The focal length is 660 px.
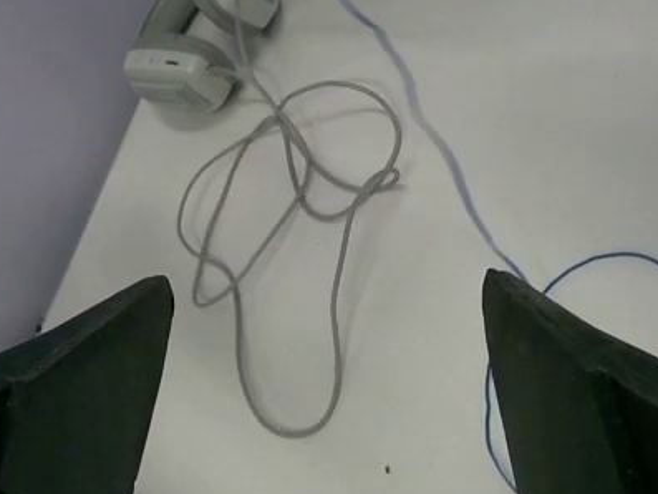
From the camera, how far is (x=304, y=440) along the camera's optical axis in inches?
18.52

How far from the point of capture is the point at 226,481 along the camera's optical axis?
1.672ft

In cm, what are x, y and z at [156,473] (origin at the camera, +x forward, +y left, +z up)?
(56.5, 14.4, -18.9)

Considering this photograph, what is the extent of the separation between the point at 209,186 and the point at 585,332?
0.553 meters

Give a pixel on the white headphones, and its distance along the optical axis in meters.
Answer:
(181, 78), 0.586 meters

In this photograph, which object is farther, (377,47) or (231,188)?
(231,188)

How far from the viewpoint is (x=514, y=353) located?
12.4 cm

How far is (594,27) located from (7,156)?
64.9 centimetres

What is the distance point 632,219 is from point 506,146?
0.099 metres

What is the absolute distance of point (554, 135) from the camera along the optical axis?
1.322ft

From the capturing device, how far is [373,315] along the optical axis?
18.10 inches

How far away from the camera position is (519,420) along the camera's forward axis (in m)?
0.122

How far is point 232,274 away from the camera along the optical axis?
571 mm

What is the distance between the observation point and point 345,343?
1.542 feet

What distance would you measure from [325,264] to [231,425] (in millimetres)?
146

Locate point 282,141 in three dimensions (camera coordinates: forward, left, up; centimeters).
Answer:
(57.7, 4.1, 9.3)

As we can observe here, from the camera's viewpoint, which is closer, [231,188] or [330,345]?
[330,345]

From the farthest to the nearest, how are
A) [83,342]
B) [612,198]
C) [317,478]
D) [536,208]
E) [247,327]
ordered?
[247,327]
[317,478]
[536,208]
[612,198]
[83,342]
